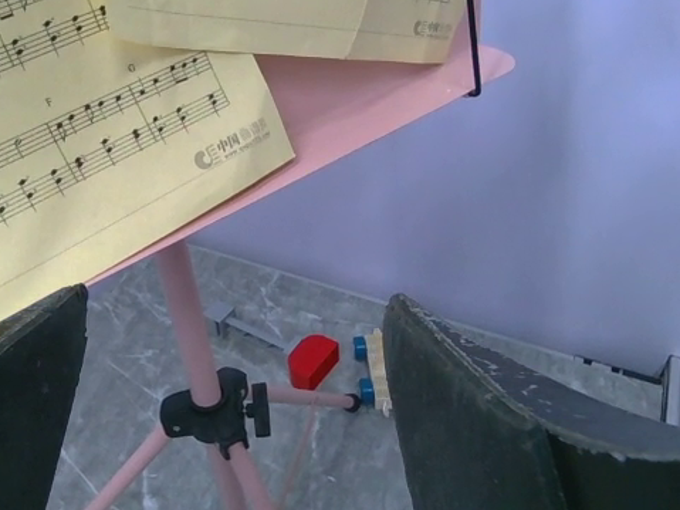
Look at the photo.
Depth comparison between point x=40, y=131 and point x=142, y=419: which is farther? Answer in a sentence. Point x=142, y=419 is deeper.
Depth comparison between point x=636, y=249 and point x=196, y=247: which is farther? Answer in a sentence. Point x=196, y=247 is deeper.
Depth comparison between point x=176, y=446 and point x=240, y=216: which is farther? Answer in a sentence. Point x=240, y=216 is deeper.
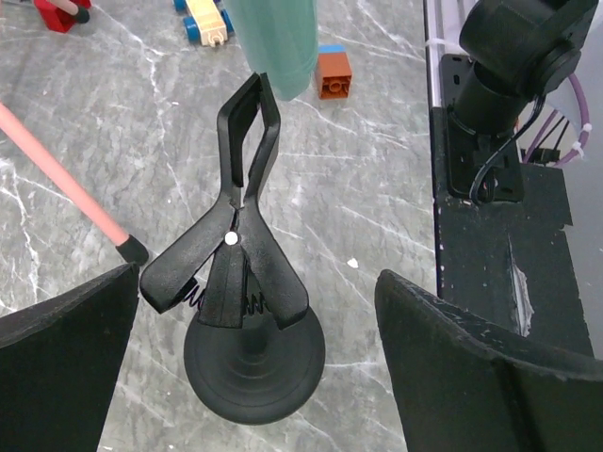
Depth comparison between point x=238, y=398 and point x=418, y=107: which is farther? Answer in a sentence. Point x=418, y=107 is deeper.
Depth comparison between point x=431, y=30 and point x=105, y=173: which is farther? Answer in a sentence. Point x=431, y=30 is deeper.
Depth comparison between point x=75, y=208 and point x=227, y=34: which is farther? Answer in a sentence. Point x=227, y=34 is deeper.
